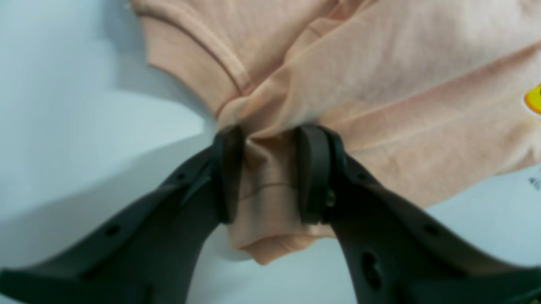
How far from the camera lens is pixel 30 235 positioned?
12.5 centimetres

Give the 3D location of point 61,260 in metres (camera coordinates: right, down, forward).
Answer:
(-0.048, 0.024, 0.050)

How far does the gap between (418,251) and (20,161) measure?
0.180 meters

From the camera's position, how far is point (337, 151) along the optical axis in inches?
3.44

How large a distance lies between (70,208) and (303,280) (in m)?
0.139

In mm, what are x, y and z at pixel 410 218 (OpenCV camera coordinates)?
(37, 18, 63)

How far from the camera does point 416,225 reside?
6.1 cm

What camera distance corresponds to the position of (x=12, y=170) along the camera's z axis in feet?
0.385

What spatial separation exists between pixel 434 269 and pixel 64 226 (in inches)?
6.72

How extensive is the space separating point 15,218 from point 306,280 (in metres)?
0.168

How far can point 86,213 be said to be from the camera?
12.6cm

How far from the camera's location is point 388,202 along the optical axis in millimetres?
68

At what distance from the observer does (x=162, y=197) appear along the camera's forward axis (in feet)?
0.233

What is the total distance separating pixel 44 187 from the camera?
0.121 m

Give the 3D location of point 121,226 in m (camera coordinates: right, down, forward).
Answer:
(-0.041, 0.019, 0.060)

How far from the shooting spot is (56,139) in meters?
0.117

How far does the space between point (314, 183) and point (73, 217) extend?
0.442 feet

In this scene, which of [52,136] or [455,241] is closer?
[455,241]
